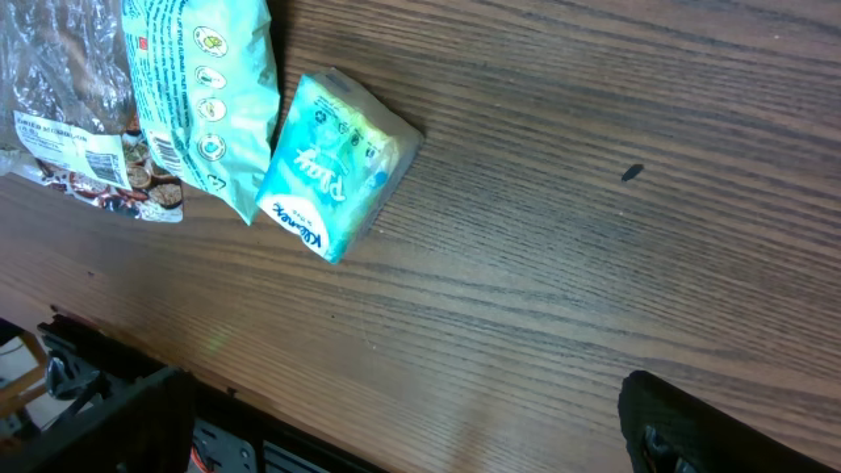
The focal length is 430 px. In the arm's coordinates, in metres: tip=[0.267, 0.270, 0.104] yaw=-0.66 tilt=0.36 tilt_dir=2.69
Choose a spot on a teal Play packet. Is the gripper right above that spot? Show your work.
Teal Play packet: at (348, 145)
Going straight down, the gripper lands at: (505, 200)
Error right in the picture ≈ -0.062 m
Error up in the picture ≈ 0.026 m
Picture right, in the arm's axes = (cos(yaw), sin(yaw)) = (cos(-0.66), sin(-0.66)) = (0.790, -0.613)
Picture up, in the arm's axes = (-sin(yaw), cos(yaw)) = (0.613, 0.790)
Move = error right × picture right + error up × picture up = -0.062 × (0.790, -0.613) + 0.026 × (0.613, 0.790) = (-0.033, 0.059) m
Goal = tip + move = (0.267, 0.270) + (-0.033, 0.059) = (0.234, 0.329) m
Distance to move = √((-0.033)² + 0.059²) = 0.068 m
Lined up (within 0.02 m)? 0.068 ≥ 0.02, so no
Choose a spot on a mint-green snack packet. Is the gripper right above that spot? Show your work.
Mint-green snack packet: at (197, 40)
Going straight down, the gripper lands at: (505, 200)
Error right in the picture ≈ -0.120 m
Error up in the picture ≈ 0.064 m
Picture right, in the arm's axes = (cos(yaw), sin(yaw)) = (cos(-0.66), sin(-0.66)) = (0.790, -0.613)
Picture up, in the arm's axes = (-sin(yaw), cos(yaw)) = (0.613, 0.790)
Move = error right × picture right + error up × picture up = -0.120 × (0.790, -0.613) + 0.064 × (0.613, 0.790) = (-0.056, 0.124) m
Goal = tip + move = (0.267, 0.270) + (-0.056, 0.124) = (0.211, 0.394) m
Distance to move = √((-0.056)² + 0.124²) = 0.136 m
Lined up (within 0.02 m)? 0.136 ≥ 0.02, so no
